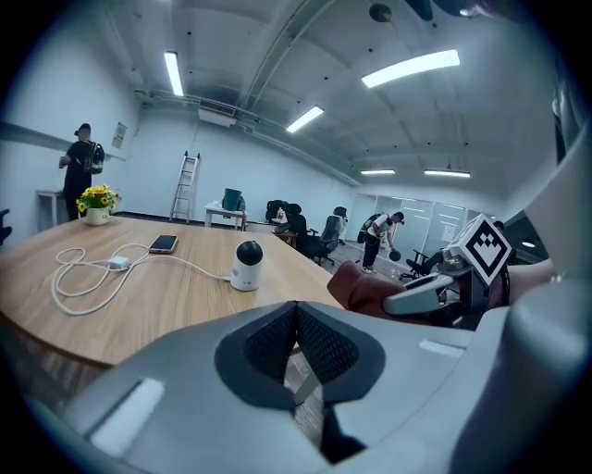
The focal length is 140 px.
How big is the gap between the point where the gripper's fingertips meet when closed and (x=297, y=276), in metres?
0.351

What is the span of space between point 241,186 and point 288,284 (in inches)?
159.01

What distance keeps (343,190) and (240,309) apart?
20.970ft

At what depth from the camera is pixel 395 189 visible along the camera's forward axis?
4.577 m

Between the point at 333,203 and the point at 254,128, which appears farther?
the point at 333,203

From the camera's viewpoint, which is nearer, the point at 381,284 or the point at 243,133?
the point at 381,284

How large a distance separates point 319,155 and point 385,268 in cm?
419.6

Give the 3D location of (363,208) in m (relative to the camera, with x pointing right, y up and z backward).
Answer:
(2.982, 1.113, -5.639)

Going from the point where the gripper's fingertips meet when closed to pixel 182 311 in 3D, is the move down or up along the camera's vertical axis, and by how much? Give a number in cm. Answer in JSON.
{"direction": "down", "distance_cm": 8.4}

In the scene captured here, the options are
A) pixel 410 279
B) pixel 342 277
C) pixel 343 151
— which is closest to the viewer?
pixel 342 277

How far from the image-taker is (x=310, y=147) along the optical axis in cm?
421.6

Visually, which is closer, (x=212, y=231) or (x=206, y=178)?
(x=212, y=231)

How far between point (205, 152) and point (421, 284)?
455.2 centimetres

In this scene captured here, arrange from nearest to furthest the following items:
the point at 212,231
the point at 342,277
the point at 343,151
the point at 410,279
1. the point at 342,277
2. the point at 212,231
3. the point at 410,279
4. the point at 343,151

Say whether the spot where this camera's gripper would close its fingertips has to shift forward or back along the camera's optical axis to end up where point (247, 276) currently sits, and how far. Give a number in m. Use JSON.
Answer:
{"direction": "forward", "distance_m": 0.198}

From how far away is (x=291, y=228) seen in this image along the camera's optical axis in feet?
6.046

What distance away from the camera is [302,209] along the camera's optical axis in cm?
498.0

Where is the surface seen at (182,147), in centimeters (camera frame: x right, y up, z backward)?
(-296.6, 229.3, -272.9)

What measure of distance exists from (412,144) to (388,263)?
3.897 m

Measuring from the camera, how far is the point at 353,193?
617.9 cm

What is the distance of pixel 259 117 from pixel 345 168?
378.2 cm

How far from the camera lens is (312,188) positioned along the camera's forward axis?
4.991 metres

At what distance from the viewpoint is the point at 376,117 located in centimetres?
255.6

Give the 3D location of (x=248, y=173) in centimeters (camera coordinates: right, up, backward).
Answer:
(-137.5, 179.2, -380.4)

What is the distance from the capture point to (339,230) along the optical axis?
2598mm

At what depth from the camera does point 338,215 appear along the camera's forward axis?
2.587 metres

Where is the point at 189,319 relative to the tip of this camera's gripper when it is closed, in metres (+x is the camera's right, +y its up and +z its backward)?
(-0.187, -0.091, -0.070)
